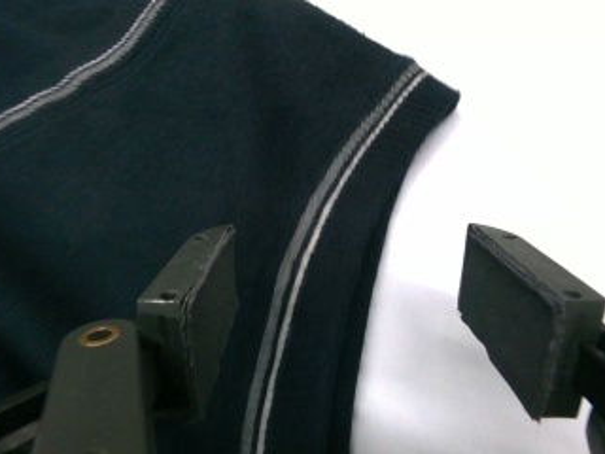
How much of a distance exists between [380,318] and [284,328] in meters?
0.03

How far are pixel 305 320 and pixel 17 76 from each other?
0.17 meters

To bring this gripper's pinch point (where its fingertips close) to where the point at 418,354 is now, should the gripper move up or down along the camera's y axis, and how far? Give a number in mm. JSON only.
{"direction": "down", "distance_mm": 31}

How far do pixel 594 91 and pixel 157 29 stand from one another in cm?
18.9

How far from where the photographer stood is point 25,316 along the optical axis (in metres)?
0.13

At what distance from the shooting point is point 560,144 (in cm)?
15.3

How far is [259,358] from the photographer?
0.12m

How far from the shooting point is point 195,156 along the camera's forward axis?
16.5 centimetres

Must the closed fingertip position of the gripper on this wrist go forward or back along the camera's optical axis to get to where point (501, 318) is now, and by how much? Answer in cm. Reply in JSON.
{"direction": "back", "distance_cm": 2.8}

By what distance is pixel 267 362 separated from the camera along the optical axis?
0.12m

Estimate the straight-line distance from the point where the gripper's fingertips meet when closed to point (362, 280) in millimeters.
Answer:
29

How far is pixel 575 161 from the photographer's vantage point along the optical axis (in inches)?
5.87

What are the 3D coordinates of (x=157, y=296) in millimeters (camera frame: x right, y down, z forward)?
(-25, 12, 71)

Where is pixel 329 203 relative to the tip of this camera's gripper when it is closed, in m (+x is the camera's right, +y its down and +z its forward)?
(-0.002, -0.017, 0.036)

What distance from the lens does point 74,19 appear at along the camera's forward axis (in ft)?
0.65

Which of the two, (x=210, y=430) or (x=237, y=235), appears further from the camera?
(x=237, y=235)

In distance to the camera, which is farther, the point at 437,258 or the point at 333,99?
the point at 333,99

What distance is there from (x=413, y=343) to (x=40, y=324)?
0.11 m

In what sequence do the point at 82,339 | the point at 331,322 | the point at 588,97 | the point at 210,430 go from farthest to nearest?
the point at 588,97
the point at 331,322
the point at 210,430
the point at 82,339

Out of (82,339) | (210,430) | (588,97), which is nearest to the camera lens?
(82,339)

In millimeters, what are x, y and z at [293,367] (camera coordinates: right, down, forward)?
(-2, 40, 115)

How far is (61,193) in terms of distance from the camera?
157 millimetres

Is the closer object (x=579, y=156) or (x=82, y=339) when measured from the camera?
(x=82, y=339)

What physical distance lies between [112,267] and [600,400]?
135mm

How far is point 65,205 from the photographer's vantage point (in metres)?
0.15

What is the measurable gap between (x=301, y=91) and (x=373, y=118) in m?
0.03

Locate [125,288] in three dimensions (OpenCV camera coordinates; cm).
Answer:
(-5.8, 2.0, 13.5)
